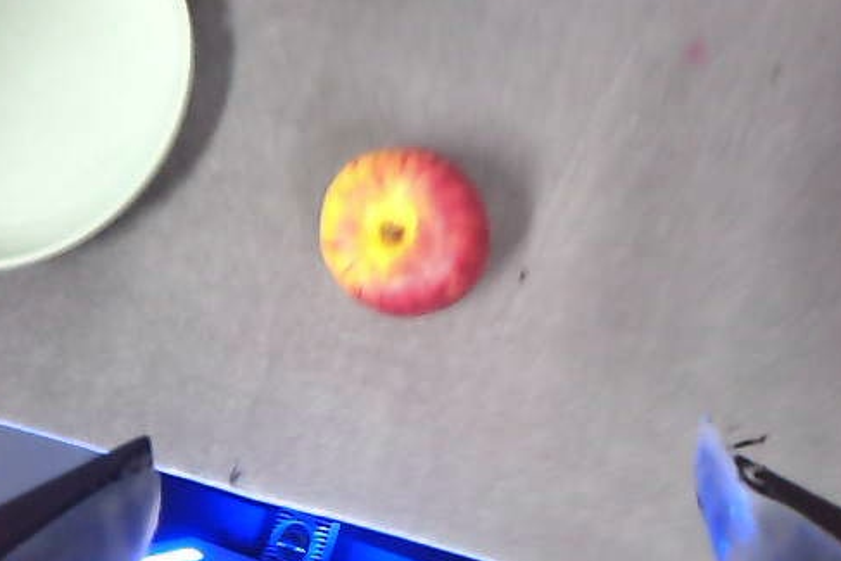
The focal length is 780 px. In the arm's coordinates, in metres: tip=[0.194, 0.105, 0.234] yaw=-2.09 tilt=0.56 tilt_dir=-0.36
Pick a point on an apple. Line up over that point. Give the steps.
Apple: pixel (403, 230)
Spot straight below the gripper: (479, 455)
Gap right in the image ≈ -0.027 m
Gap up in the image ≈ 0.088 m
Image right, in the arm's axes = (cos(yaw), sin(yaw)) = (cos(-2.09), sin(-2.09)) = (-0.496, -0.868)
Image up, in the arm's axes = (-sin(yaw), cos(yaw)) = (0.868, -0.496)
Move = gap right × image right + gap up × image up = -0.027 × (-0.496, -0.868) + 0.088 × (0.868, -0.496) = (0.090, -0.020) m
New position = tip + move = (0.194, 0.105) + (0.090, -0.020) = (0.284, 0.085) m
Distance to move = √(0.090² + (-0.020)²) = 0.092 m
Lined up before moving (within 0.02 m)? 0.092 ≥ 0.02, so no
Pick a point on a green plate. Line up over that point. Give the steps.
Green plate: pixel (21, 71)
Spot straight below the gripper: (479, 455)
Gap right in the image ≈ -0.234 m
Gap up in the image ≈ 0.191 m
Image right, in the arm's axes = (cos(yaw), sin(yaw)) = (cos(-2.09), sin(-2.09)) = (-0.496, -0.868)
Image up, in the arm's axes = (-sin(yaw), cos(yaw)) = (0.868, -0.496)
Move = gap right × image right + gap up × image up = -0.234 × (-0.496, -0.868) + 0.191 × (0.868, -0.496) = (0.282, 0.108) m
New position = tip + move = (0.194, 0.105) + (0.282, 0.108) = (0.476, 0.213) m
Distance to move = √(0.282² + 0.108²) = 0.302 m
Lined up before moving (within 0.02 m)? 0.302 ≥ 0.02, so no
